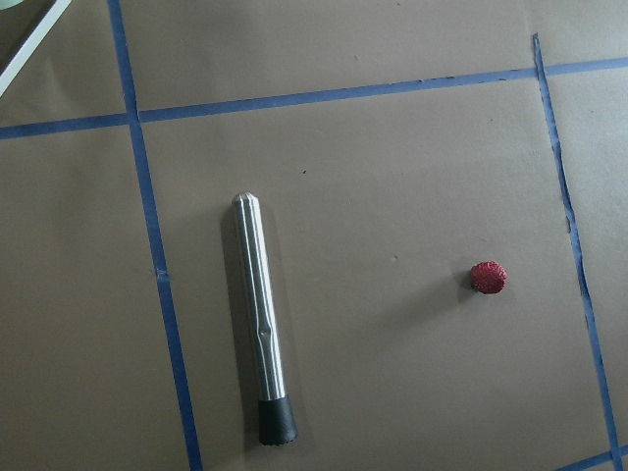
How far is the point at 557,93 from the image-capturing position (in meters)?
0.472

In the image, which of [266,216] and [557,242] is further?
[557,242]

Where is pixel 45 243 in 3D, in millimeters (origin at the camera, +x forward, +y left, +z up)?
(363, 214, -5)

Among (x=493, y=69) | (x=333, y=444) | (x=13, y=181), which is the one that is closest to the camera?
(x=13, y=181)

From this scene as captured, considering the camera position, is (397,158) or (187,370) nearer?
(187,370)

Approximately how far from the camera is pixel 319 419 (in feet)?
1.307

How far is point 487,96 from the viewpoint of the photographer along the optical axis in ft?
1.491

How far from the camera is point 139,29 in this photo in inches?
15.33

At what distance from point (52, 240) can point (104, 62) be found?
15.4 cm

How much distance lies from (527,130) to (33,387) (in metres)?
0.501

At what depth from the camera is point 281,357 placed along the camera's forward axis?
388mm

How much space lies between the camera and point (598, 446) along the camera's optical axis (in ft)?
1.484

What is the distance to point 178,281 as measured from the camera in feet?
1.254

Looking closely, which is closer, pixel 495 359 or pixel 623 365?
pixel 495 359

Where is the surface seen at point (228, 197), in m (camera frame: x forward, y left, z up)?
(0.396, 0.075, 0.035)

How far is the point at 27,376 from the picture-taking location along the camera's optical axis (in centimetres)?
35.3

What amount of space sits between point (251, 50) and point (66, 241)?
0.227m

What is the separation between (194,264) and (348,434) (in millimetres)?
201

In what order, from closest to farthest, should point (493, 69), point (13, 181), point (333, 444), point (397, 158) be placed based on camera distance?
point (13, 181), point (333, 444), point (397, 158), point (493, 69)

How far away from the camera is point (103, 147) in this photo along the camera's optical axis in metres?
0.377

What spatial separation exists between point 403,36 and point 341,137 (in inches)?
4.74

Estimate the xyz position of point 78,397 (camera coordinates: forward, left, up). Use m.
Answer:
(0.360, 0.187, -0.126)

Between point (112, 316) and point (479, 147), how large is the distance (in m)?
0.368
